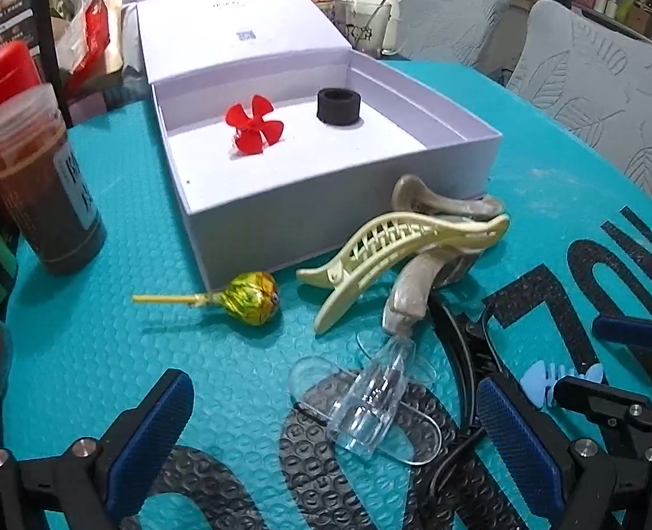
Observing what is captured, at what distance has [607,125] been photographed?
15.47 inches

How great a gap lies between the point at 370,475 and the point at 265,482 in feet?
0.15

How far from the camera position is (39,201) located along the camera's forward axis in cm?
15.2

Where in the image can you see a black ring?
(339, 106)

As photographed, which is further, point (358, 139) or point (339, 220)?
point (358, 139)

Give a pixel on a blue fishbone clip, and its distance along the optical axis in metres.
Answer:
[536, 384], 0.154 metres

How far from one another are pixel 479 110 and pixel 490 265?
0.27 m

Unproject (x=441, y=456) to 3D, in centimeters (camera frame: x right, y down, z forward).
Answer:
(5.2, 8.6, 13.6)

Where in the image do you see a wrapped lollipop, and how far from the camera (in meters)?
[250, 296], 0.163 meters

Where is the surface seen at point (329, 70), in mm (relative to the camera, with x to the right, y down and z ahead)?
(3, -216, 348)

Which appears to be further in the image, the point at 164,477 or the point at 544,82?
the point at 544,82

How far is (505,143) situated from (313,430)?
33.9 cm

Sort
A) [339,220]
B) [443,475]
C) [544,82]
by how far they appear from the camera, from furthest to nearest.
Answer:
[544,82], [339,220], [443,475]

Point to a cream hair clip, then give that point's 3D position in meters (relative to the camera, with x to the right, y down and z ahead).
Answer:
(390, 249), at (0.031, -0.007, 0.167)

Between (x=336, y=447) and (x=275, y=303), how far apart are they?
0.07 metres

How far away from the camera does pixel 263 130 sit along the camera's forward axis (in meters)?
0.28

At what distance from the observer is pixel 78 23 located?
273mm

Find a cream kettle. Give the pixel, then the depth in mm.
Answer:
(368, 5), 456 mm

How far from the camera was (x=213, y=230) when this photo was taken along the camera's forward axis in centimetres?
16.2

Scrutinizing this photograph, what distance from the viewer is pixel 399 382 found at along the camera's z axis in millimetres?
140

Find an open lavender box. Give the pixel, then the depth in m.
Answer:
[333, 193], 0.183 m

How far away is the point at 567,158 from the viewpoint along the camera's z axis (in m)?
0.32

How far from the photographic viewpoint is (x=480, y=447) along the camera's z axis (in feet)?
0.45
